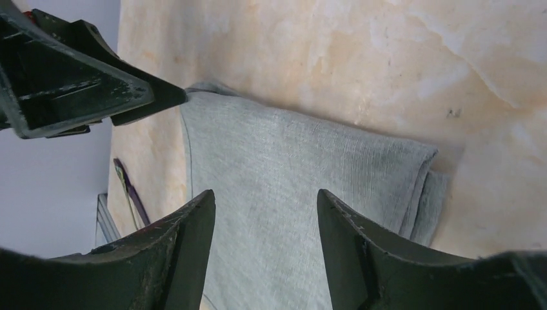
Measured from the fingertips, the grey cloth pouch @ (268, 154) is 3 in away.
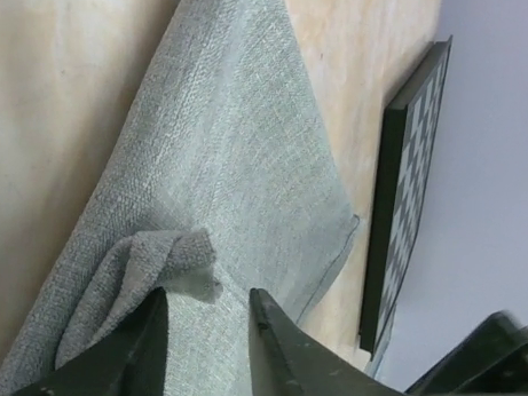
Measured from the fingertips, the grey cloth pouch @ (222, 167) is 2 in away.
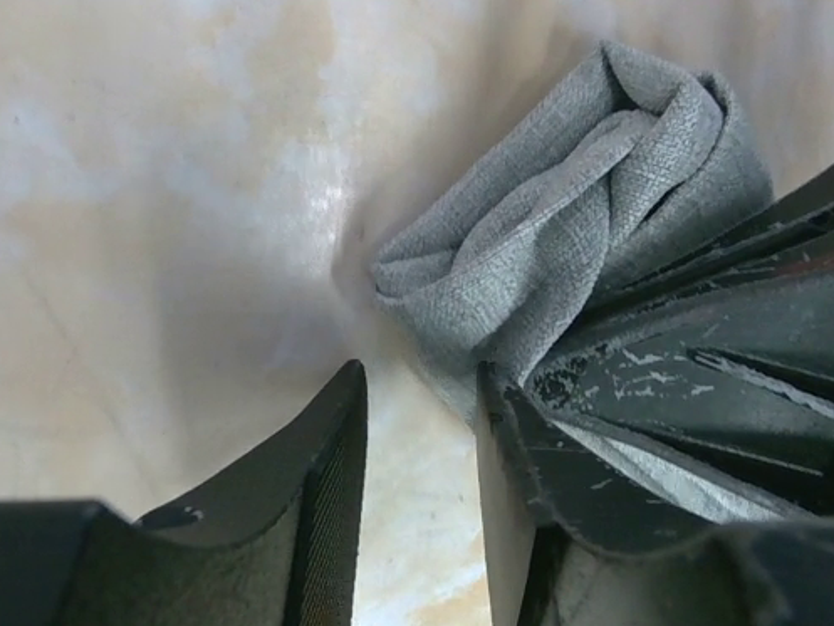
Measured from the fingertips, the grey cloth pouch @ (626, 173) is 2 in away.
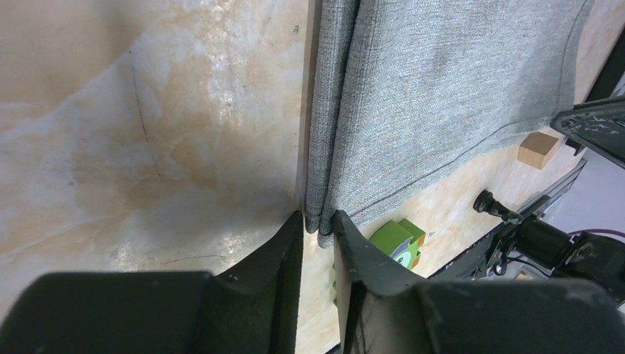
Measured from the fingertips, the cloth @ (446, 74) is 4 in away.
